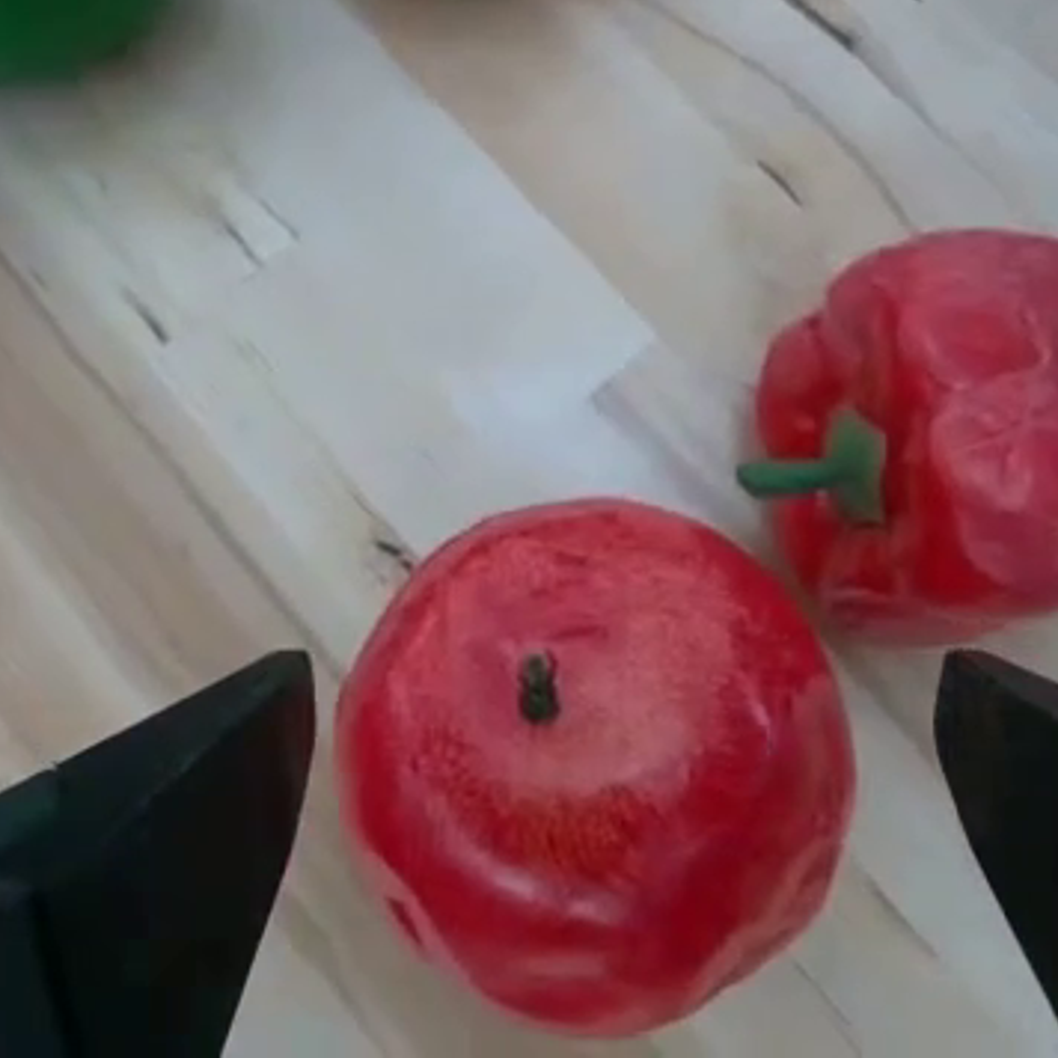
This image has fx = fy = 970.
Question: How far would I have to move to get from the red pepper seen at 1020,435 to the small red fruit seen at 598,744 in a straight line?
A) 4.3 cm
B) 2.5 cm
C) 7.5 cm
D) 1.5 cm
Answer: C

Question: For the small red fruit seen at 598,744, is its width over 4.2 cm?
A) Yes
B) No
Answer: A

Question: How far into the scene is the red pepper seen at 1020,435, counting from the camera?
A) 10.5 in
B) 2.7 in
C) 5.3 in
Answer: C

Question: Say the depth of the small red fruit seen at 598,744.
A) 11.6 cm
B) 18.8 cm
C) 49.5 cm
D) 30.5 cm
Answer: A

